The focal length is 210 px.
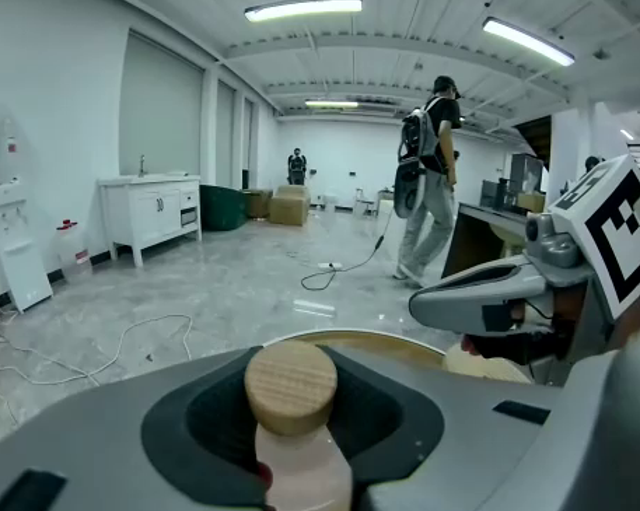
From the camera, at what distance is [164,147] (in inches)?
84.96

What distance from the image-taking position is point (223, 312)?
47.16 inches

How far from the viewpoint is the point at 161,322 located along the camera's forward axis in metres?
0.994

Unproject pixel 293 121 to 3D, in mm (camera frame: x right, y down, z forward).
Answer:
(-647, -3764, 5221)

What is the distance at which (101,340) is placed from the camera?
72.8 centimetres

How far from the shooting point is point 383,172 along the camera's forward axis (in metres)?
5.383

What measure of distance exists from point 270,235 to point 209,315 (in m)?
1.946

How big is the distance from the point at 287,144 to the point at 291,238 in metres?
3.924

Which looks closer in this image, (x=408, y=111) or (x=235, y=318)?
(x=235, y=318)

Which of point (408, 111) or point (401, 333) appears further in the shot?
point (408, 111)

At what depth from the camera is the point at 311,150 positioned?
17.864 ft

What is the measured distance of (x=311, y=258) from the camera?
7.484 feet

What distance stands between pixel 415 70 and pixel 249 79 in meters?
3.157

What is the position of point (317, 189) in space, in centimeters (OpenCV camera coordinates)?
(-5.2, -185.6, 579.0)

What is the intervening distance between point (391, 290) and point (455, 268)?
0.546 metres

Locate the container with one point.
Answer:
(291, 454)

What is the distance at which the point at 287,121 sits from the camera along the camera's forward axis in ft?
17.197

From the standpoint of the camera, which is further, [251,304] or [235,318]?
[251,304]
